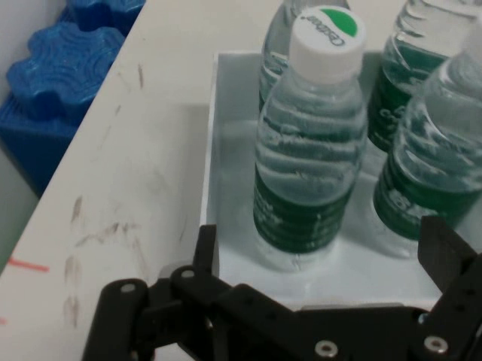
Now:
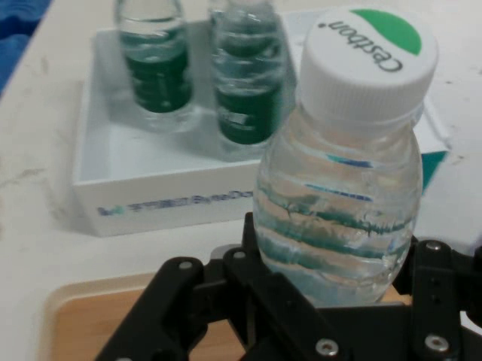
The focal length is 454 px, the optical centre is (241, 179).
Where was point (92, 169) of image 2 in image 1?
hidden
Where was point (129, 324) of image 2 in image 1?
on the gripper
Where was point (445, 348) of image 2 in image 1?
on the gripper
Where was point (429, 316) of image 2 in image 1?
on the gripper
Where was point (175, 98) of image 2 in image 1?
hidden
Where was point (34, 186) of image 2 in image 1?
[122, 249]
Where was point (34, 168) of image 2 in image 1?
[123, 222]
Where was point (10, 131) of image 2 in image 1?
[96, 164]
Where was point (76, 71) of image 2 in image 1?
[178, 90]
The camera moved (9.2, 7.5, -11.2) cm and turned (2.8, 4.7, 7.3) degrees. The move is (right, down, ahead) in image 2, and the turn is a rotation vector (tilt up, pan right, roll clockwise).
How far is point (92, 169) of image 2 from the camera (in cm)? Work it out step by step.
Same point in image 1: hidden, so can't triangulate
Depth by eye ≈ 38.9 cm
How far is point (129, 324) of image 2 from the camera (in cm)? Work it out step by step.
Same point in image 1: it moves with the camera, so can't triangulate
Depth by eye ≈ 11.3 cm
